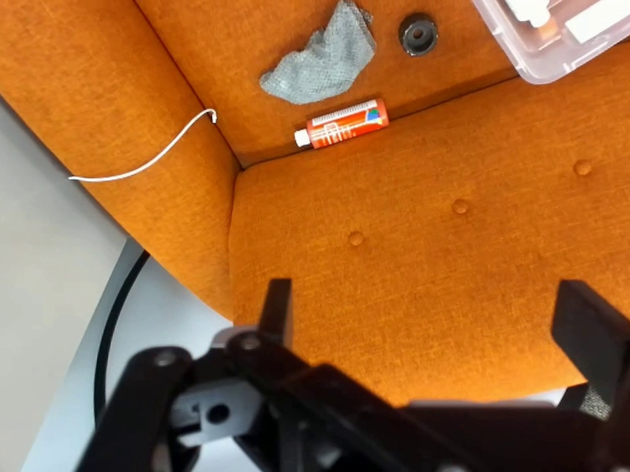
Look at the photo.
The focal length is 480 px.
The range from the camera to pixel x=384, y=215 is 0.802 m.
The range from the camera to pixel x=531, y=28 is 0.736 m.
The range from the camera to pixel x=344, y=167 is 0.890 m.
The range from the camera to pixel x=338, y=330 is 0.736 m.
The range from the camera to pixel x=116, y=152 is 0.796 m.
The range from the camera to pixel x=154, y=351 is 0.111 m.
